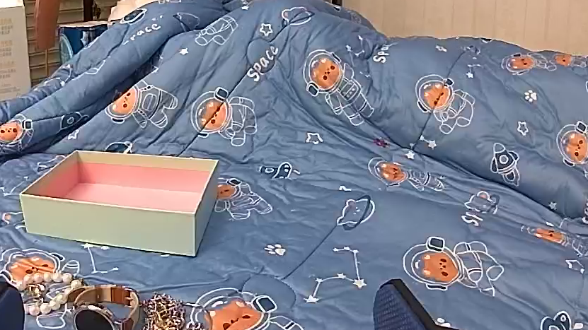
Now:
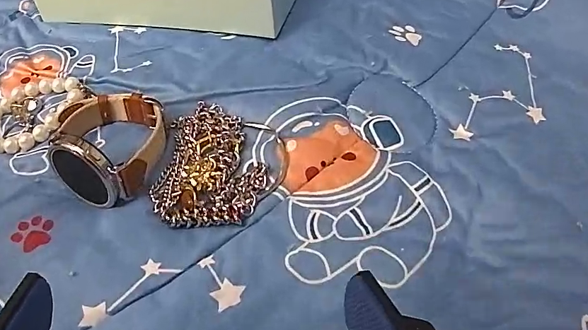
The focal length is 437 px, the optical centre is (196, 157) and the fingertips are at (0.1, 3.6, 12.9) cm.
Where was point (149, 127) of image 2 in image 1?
[126, 304]
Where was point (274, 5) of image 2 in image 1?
[196, 236]
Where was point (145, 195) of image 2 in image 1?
out of view
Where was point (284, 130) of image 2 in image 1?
[207, 306]
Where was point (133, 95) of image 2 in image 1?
[116, 285]
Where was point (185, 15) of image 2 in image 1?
[136, 240]
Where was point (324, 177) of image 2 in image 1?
[233, 327]
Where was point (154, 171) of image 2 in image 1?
[136, 327]
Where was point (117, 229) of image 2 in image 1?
out of view
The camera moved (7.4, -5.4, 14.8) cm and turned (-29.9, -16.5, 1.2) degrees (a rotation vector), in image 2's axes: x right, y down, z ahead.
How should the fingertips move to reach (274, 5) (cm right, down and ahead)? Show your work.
In image 1: (196, 236)
Lens distortion: too large to triangulate
Depth by eye ≈ 24.7 cm
Right of the camera ≈ 4.7 cm
Down from the camera ≈ -9.1 cm
Offset = (right, down, depth) − fingertips = (4.7, -9.1, 24.7) − (0.1, 3.6, 12.9) = (4.6, -12.7, 11.8) cm
Between the fingers? no
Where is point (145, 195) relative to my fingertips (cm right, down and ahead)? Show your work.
In image 1: out of view, so can't triangulate
Depth by eye ≈ 20.2 cm
Right of the camera = (x − centre x) × depth ÷ focal length = (145 − 196) × 20.2 ÷ 437 = -2.4 cm
Down from the camera = (y − centre y) × depth ÷ focal length = (195 − 157) × 20.2 ÷ 437 = 1.8 cm
Offset = (right, down, depth) − fingertips = (-2.4, 1.8, 20.2) − (0.1, 3.6, 12.9) = (-2.5, -1.8, 7.3) cm
Between the fingers? no
